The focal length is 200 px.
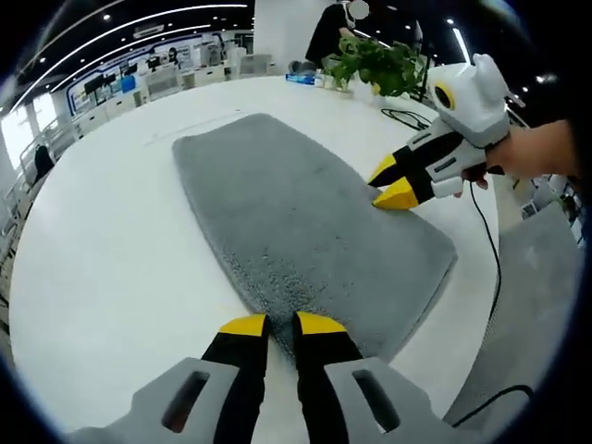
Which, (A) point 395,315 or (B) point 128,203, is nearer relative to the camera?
(A) point 395,315

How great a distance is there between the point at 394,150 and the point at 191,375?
0.417m

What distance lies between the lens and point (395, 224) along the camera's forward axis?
6.87 inches

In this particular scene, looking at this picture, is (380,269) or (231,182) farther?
(231,182)

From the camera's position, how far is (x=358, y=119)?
0.420 metres

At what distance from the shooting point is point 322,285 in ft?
0.435

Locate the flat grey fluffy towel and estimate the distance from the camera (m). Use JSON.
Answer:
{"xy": [296, 222], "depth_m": 0.166}

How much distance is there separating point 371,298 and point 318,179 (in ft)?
0.432

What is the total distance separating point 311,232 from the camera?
0.527 feet

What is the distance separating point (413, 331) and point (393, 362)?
3.2cm

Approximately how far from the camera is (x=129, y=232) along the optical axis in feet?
0.522

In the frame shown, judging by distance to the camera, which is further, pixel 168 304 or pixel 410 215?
pixel 410 215

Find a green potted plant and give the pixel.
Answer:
(375, 63)

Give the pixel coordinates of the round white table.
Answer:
(102, 250)

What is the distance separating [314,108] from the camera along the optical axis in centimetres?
44.2

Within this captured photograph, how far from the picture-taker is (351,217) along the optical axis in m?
0.175

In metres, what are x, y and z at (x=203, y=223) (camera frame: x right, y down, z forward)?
(-0.076, -0.002, 0.162)

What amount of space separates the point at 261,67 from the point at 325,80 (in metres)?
2.174

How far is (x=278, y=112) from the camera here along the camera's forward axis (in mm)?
396

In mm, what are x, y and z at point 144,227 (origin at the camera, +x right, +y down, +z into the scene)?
(-153, 2, 166)
